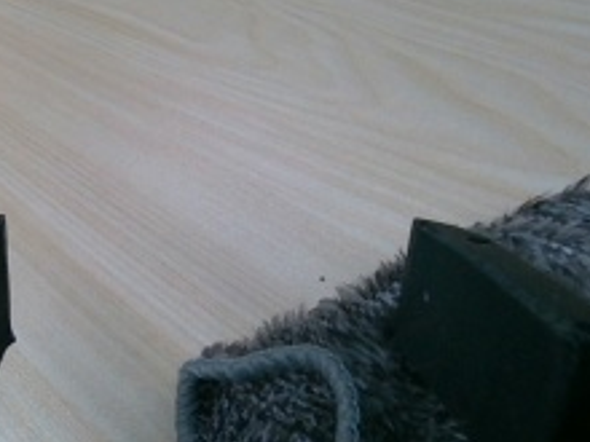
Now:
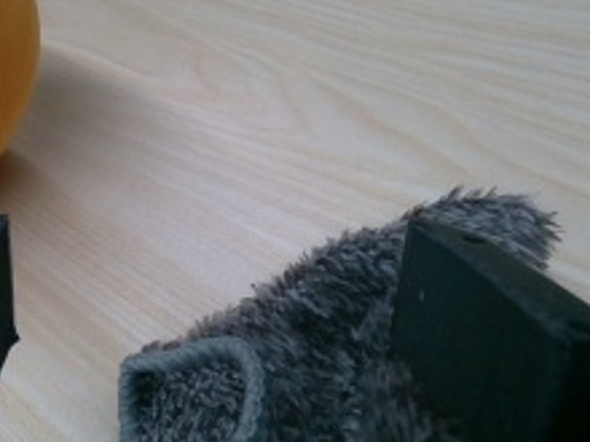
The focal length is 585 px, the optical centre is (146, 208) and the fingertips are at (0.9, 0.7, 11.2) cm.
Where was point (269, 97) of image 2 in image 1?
[333, 66]
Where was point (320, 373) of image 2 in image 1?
[412, 388]
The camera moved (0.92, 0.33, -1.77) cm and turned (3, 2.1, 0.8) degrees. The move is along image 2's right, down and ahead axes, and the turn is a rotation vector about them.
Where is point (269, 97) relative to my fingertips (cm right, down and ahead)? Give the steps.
Same point in image 1: (333, 66)
Lens distortion: small
Without the rotation = (333, 66) rotated by (-3, -2.1, -0.8) degrees = (306, 97)
Shift in x = 306 − 269 = 37 px
Pixels from centre = 306 − 146 = 160 px
Depth = (focal length × move right − pixels from centre × move ahead) / shift = (585 × 0.92 − 160 × (-1.77)) / 37 = (538.2 − (-283.2)) / 37 = 821.4 / 37 = 22.2 cm
Right of the camera = (x − centre x) × depth / focal length = (269 − 146) × 22.2 / 585 = 4.7 cm
Down from the camera = (y − centre y) × depth / focal length = (97 − 208) × 22.2 / 585 = -4.2 cm
From the fingertips = (right, down, depth) − fingertips = (4.7, -4.2, 22.2) − (0.9, 0.7, 11.2) = (3.8, -4.9, 11.0) cm
Between the fingers? no
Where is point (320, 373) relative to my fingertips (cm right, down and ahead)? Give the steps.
Same point in image 1: (412, 388)
Lens distortion: small
Without the rotation = (412, 388) rotated by (-3, -2.1, -0.8) degrees = (394, 415)
Shift in x = 394 − 320 = 74 px
Pixels from centre = 394 − 146 = 248 px
Depth = (focal length × move right − pixels from centre × move ahead) / shift = (585 × 0.92 − 248 × (-1.77)) / 74 = (538.2 − (-438.96)) / 74 = 977.16 / 74 = 13.2 cm
Right of the camera = (x − centre x) × depth / focal length = (320 − 146) × 13.2 / 585 = 3.9 cm
Down from the camera = (y − centre y) × depth / focal length = (373 − 208) × 13.2 / 585 = 3.7 cm
From the fingertips = (right, down, depth) − fingertips = (3.9, 3.7, 13.2) − (0.9, 0.7, 11.2) = (3.0, 3.0, 2.0) cm
Between the fingers? no
